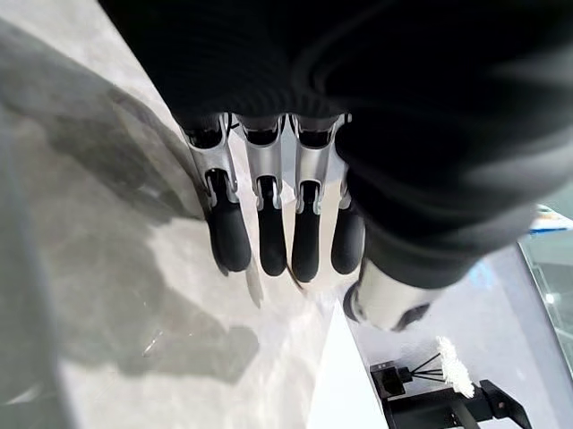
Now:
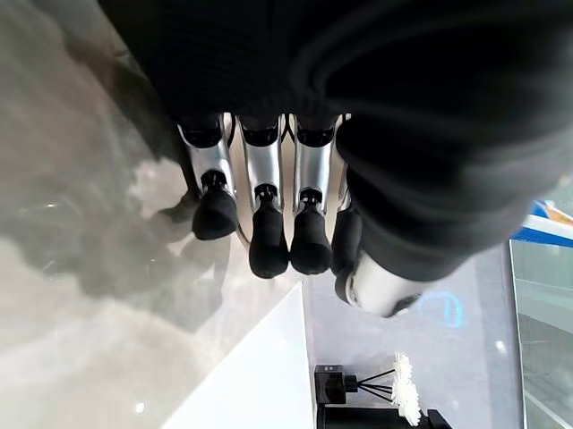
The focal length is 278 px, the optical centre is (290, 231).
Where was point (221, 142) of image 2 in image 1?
on the gripper
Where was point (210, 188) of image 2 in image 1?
moved
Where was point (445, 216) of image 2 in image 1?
on the gripper
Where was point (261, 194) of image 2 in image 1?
moved
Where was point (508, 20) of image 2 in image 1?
on the gripper
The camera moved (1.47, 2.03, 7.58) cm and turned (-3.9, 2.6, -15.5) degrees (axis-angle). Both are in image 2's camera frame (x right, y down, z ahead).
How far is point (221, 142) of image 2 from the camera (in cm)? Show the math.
Same point in image 1: it moves with the camera, so can't triangulate
Estimated depth ≈ 11.7 cm
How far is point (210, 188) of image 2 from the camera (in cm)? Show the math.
Same point in image 1: it moved, so can't triangulate
Estimated depth ≈ 12.5 cm
